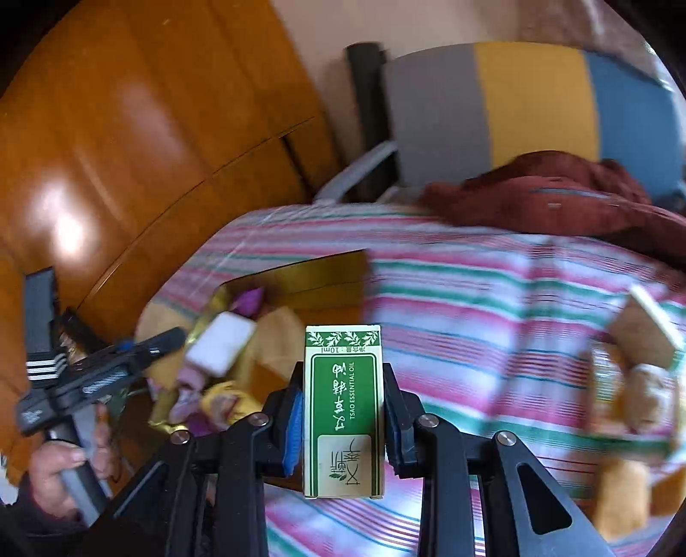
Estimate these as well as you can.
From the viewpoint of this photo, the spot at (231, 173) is 0.90 metres away.
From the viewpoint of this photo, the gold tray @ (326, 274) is 0.37 metres away.
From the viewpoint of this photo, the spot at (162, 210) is 0.72 metres away.
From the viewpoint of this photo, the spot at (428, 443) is 0.07 metres away.
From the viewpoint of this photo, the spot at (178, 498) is 0.04 metres away.
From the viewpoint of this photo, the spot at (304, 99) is 1.04 metres away.
